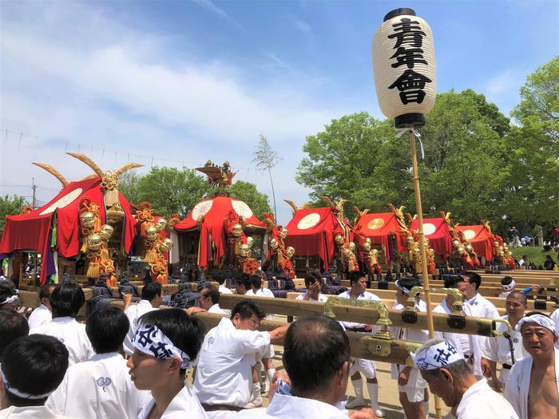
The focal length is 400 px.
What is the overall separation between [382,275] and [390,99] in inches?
554

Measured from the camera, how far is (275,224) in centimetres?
1442

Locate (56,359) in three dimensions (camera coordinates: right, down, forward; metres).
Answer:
(-1.07, 0.72, 1.90)

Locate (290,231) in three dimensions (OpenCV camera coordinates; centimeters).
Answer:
(45, 89, 1645)

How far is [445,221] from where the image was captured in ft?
64.5

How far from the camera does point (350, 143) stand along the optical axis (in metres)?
30.0

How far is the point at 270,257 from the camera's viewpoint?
46.3ft

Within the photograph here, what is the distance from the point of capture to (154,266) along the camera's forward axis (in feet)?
32.1

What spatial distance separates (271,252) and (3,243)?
7843mm

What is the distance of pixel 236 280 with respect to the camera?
680 centimetres

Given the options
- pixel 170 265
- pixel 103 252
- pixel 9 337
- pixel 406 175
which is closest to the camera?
pixel 9 337

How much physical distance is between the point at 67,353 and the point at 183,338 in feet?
2.04

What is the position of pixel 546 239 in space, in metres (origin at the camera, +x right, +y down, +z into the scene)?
(21.65, 2.40, 32.28)

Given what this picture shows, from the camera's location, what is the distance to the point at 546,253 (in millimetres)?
26062

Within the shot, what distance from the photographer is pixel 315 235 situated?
50.4ft

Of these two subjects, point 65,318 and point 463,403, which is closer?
point 463,403

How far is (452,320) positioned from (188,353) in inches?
91.1

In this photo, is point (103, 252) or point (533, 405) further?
point (103, 252)

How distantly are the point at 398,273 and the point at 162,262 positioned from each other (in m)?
11.0

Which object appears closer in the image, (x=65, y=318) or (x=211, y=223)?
(x=65, y=318)

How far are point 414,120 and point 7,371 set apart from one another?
4.21 metres

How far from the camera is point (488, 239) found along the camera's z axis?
70.9 ft

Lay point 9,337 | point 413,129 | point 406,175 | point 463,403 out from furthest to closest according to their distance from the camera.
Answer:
point 406,175 → point 413,129 → point 9,337 → point 463,403
